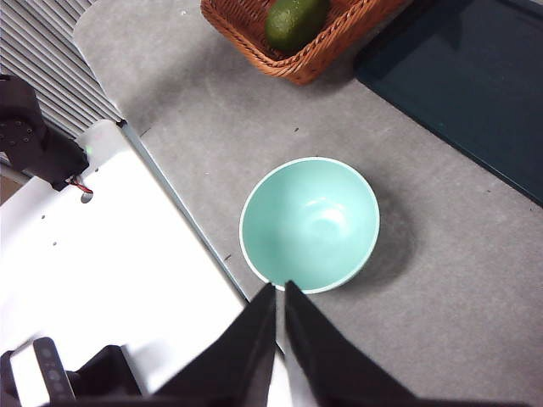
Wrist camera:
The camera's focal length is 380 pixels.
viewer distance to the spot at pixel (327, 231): 365 mm
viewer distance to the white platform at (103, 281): 433 mm
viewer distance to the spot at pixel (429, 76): 390 mm
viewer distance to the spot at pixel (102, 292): 427 mm
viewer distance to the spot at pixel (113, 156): 505 mm
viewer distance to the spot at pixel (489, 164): 335 mm
